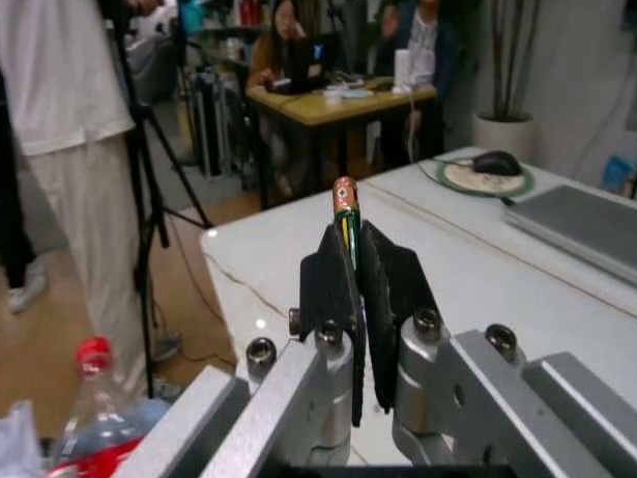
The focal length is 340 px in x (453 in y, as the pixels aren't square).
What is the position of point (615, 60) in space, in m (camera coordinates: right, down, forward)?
(1.690, -0.759, 1.911)

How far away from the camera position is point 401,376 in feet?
0.287

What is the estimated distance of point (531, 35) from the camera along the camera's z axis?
2102 mm

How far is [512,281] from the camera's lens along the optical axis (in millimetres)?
509

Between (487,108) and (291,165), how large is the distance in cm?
162.8

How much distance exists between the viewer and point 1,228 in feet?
6.186

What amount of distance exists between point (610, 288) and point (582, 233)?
102 millimetres

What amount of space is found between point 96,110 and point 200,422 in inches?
44.43

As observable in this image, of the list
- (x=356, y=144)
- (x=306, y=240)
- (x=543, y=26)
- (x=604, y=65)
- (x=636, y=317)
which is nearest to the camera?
(x=636, y=317)

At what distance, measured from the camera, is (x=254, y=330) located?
47.6 centimetres

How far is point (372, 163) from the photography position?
3.236 m

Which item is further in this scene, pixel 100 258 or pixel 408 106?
pixel 408 106

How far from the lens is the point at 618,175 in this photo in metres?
1.821

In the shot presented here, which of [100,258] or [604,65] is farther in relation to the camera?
[604,65]

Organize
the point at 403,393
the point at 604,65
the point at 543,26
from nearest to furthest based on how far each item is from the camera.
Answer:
the point at 403,393, the point at 604,65, the point at 543,26

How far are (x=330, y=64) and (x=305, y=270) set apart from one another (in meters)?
2.102

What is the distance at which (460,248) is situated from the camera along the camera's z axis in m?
0.586

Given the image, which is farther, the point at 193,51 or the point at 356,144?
the point at 193,51

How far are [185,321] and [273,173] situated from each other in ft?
3.572

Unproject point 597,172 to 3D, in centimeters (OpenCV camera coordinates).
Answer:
(171.5, -30.6, 206.3)

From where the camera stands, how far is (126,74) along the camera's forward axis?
1.095 meters

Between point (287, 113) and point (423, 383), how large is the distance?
1.687 m

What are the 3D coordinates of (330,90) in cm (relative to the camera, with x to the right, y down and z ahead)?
(6.7, -60.8, 184.2)
